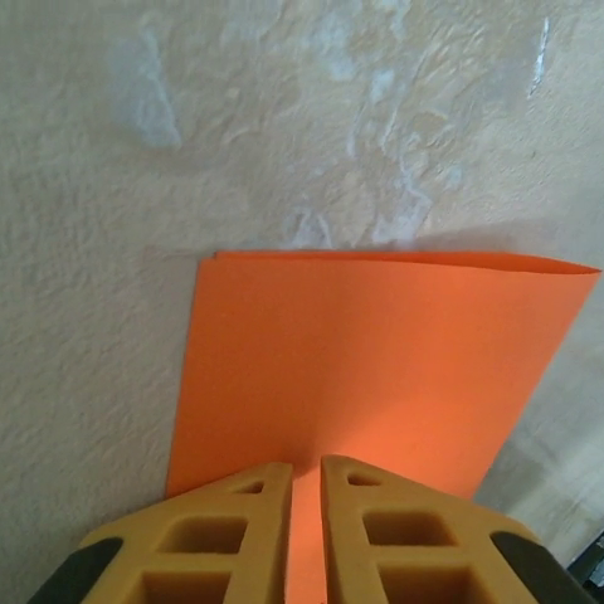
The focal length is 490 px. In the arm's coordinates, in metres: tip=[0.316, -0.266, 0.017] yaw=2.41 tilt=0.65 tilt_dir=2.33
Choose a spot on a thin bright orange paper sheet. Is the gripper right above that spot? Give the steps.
Thin bright orange paper sheet: pixel (400, 361)
Where the gripper would land: (300, 477)
Error right in the image ≈ 0.022 m
Error up in the image ≈ 0.019 m
Image right, in the arm's axes = (cos(yaw), sin(yaw)) = (cos(2.41), sin(2.41)) = (-0.744, 0.668)
Image up, in the arm's axes = (-sin(yaw), cos(yaw)) = (-0.668, -0.744)
Move = error right × image right + error up × image up = 0.022 × (-0.744, 0.668) + 0.019 × (-0.668, -0.744) = (-0.029, 0.001) m
New position = tip + move = (0.316, -0.266) + (-0.029, 0.001) = (0.287, -0.265) m
Length of the move = √((-0.029)² + 0.001²) = 0.029 m
Lined up (within 0.02 m)? 0.029 ≥ 0.02, so no
